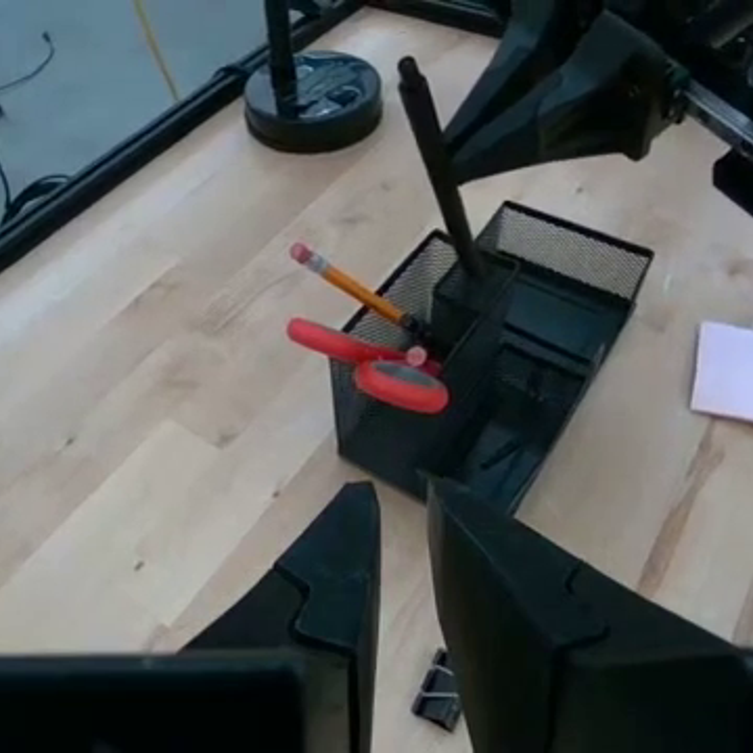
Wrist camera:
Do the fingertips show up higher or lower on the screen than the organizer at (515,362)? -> Lower.
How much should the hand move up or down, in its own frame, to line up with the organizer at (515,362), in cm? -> Down by 7.4 cm.
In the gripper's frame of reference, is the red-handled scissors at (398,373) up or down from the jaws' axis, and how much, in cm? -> Down by 3.1 cm.
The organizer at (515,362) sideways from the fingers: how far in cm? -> Right by 10.0 cm.
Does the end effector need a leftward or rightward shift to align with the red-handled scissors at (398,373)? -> Right.
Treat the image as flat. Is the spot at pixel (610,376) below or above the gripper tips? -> Above.
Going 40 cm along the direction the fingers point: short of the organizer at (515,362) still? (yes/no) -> No.
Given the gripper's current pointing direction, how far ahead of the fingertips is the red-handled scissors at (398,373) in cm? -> Roughly 15.4 cm.
